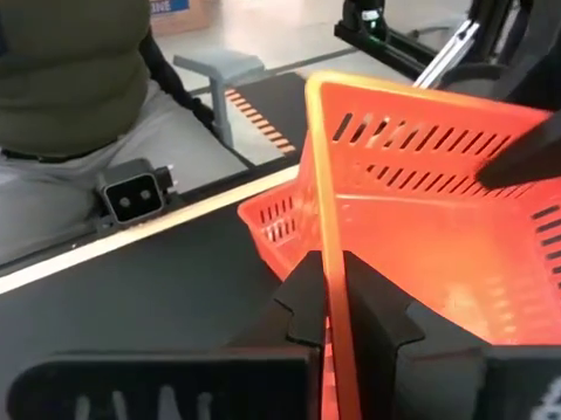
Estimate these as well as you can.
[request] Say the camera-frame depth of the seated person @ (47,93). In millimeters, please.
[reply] It's about 553 mm away.
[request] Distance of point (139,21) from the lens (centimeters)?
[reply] Depth: 56.4 cm.
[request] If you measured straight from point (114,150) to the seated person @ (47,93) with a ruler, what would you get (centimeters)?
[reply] Best guess: 13.3 cm.
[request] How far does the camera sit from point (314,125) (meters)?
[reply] The camera is 0.113 m from point (314,125).
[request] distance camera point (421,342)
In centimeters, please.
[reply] The camera is 5.9 cm from point (421,342).
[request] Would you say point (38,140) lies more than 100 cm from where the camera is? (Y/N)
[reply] N
